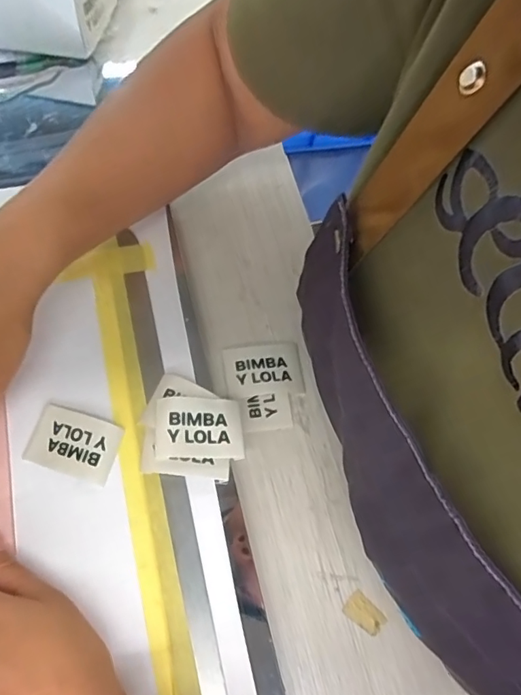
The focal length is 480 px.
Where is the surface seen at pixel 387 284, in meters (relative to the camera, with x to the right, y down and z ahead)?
(0.058, -0.026, 0.248)

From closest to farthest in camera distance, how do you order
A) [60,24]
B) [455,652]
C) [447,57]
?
1. [455,652]
2. [447,57]
3. [60,24]

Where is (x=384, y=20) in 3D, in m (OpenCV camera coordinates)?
(0.056, -0.152, 0.273)

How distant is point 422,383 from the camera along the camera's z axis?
0.762 feet

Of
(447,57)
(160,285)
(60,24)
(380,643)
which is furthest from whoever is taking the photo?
(60,24)

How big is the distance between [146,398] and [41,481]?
88 mm

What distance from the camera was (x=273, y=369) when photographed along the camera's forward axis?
35.8cm

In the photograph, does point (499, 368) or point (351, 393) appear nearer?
point (499, 368)

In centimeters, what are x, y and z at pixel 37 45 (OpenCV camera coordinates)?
(-20.8, -26.9, 47.3)

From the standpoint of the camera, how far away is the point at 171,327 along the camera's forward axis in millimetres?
351

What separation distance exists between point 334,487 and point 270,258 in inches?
7.65

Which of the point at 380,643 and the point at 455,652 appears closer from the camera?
the point at 455,652

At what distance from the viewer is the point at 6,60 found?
487mm

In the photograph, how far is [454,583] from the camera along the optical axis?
19.1cm

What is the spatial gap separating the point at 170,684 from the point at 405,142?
298 millimetres

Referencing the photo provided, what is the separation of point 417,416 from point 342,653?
0.163 meters

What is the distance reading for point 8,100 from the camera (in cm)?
45.0

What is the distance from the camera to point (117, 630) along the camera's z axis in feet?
0.813

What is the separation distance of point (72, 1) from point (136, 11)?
0.399 ft

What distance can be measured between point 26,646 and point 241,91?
1.169ft

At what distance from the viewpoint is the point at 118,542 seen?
27.1 cm

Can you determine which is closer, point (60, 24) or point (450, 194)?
point (450, 194)

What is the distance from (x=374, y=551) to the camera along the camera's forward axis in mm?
241
